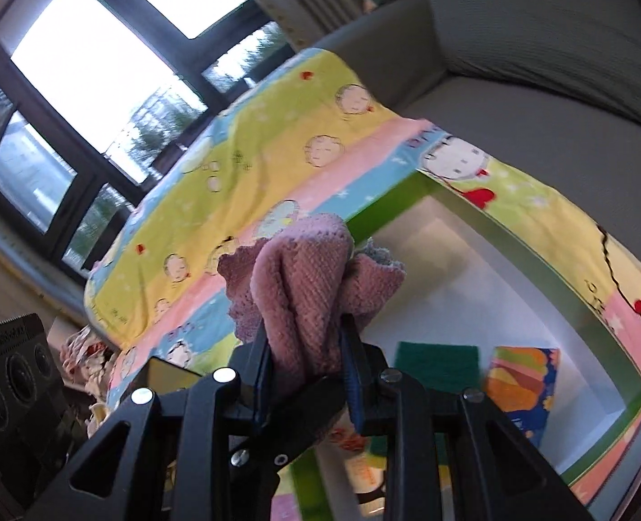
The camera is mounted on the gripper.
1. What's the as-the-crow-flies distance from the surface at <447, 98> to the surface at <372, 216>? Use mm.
391 mm
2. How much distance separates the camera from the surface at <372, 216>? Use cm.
25.9 cm
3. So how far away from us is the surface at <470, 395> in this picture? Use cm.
6.6 cm
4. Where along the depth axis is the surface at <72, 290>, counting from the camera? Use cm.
101.2 cm
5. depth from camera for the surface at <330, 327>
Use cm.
10.3 cm
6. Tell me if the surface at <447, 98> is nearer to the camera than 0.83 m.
yes
